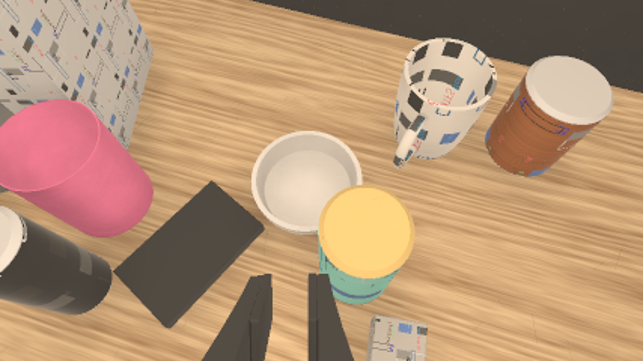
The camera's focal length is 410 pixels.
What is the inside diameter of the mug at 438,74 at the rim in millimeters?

75 mm

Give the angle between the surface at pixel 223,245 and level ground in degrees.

0°

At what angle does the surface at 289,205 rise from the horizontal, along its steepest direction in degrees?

0°

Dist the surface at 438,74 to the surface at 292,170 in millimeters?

182 mm

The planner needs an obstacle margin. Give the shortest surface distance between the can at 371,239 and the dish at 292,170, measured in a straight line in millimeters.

5 mm

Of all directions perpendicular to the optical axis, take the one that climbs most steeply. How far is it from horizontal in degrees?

25°

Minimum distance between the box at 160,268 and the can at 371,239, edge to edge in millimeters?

61 mm

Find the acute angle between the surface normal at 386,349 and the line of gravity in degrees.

0°

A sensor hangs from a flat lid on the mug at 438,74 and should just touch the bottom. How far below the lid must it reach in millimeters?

100 mm

